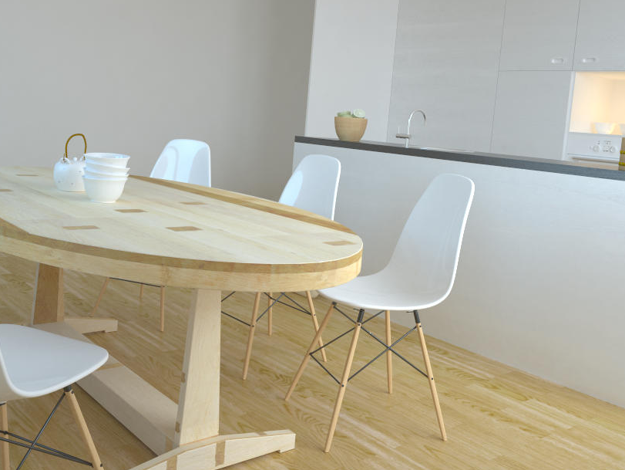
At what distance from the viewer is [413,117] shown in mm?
5908

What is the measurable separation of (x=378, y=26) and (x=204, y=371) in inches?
177

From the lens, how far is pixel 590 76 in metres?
4.95

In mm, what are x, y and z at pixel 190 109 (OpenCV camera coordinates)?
(-1145, -1173, 6314)

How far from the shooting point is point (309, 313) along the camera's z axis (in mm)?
3040

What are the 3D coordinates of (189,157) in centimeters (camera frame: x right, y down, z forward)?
(-67, -42, 366)

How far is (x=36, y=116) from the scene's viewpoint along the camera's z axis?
5400 mm

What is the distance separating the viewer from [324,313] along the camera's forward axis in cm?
382

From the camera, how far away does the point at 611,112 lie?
520 centimetres

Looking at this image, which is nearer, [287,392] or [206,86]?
[287,392]

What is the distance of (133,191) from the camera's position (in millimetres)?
2612

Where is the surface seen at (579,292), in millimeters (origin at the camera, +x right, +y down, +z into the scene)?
(1135, 242, 2963)

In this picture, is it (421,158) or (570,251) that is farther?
(421,158)

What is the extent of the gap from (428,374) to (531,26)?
139 inches

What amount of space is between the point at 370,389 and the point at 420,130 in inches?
137

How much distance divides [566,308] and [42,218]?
7.21ft

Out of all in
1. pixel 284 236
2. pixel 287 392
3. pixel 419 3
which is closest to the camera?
pixel 284 236

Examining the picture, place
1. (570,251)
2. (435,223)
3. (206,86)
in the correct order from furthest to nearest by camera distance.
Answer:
(206,86) > (570,251) > (435,223)

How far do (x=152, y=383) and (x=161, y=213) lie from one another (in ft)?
2.77

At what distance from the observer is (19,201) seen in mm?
2138

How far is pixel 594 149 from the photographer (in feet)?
15.6

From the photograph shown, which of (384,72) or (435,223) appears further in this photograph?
(384,72)

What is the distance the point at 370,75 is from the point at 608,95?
1.90 m
